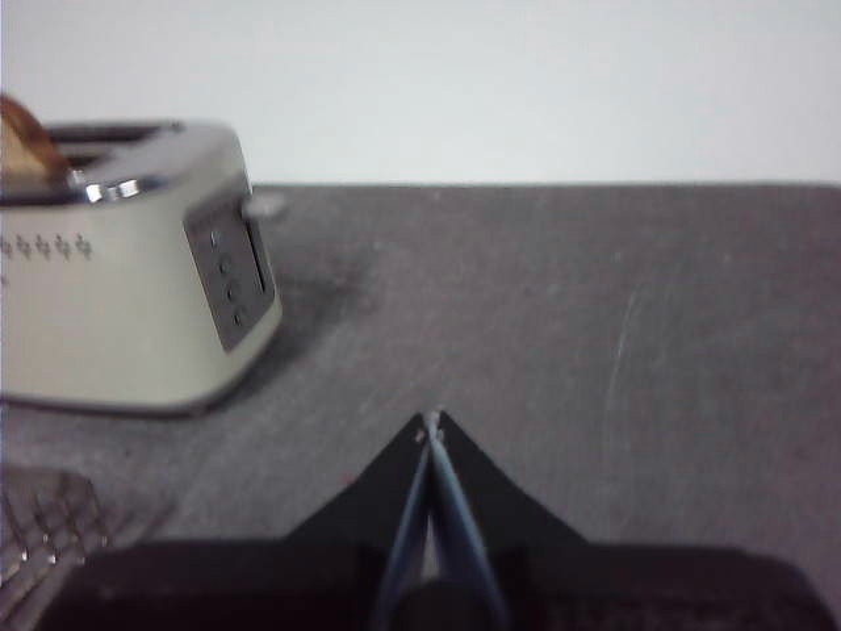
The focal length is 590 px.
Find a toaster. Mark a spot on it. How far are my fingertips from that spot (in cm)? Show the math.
Where the fingertips would meet: at (435, 455), depth ≈ 12.3 cm
Toaster: at (125, 263), depth ≈ 35.0 cm
Ahead = object depth − fingertip depth = 35.0 − 12.3 = 22.7 cm
Right of the fingertips ≈ -18.0 cm
Down from the fingertips ≈ -5.9 cm
Straight-line distance = √(ahead² + right² + down²) = √(22.7² + (-18.0)² + (-5.9)²) = 29.6 cm
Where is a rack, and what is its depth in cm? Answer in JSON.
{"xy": [41, 534], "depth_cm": 34.8}
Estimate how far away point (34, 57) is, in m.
0.82
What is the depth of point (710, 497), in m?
0.34
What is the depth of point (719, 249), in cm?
58.7
